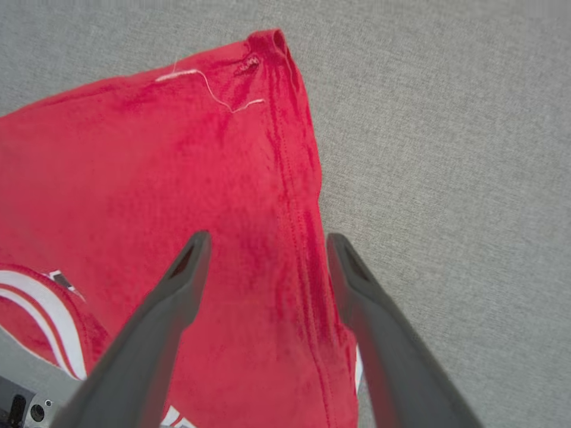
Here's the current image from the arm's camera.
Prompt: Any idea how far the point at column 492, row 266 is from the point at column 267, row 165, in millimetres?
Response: about 147 millimetres

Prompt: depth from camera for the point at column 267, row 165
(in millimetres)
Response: about 165 millimetres

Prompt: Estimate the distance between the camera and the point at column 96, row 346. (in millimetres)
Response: about 165 millimetres

